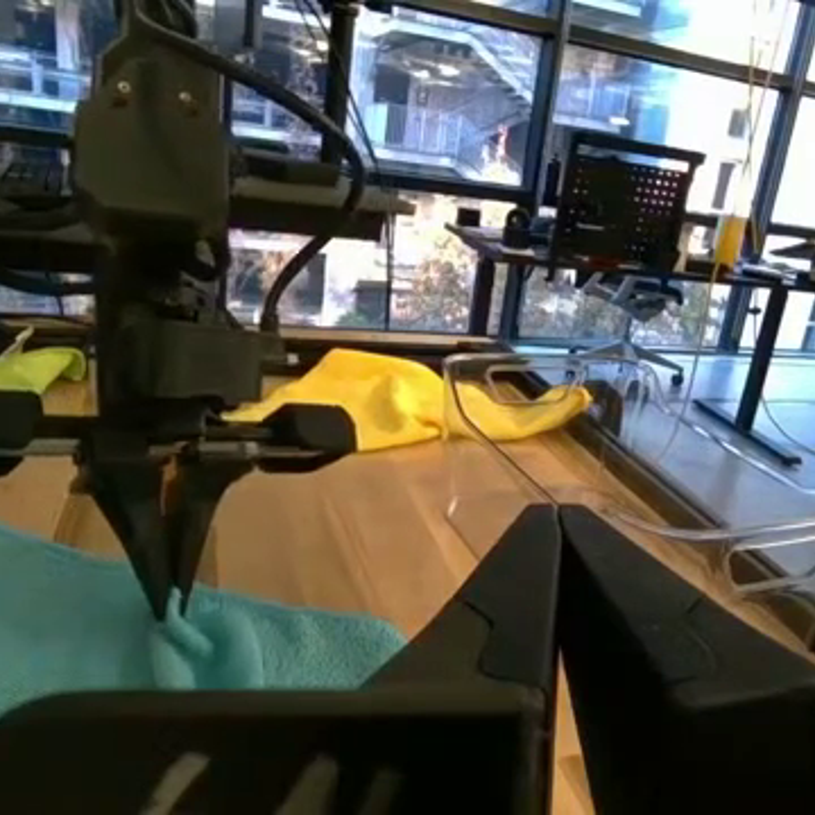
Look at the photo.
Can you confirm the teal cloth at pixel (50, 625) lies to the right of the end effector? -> No.
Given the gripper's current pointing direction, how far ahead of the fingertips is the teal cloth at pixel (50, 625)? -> It's 187 millimetres.
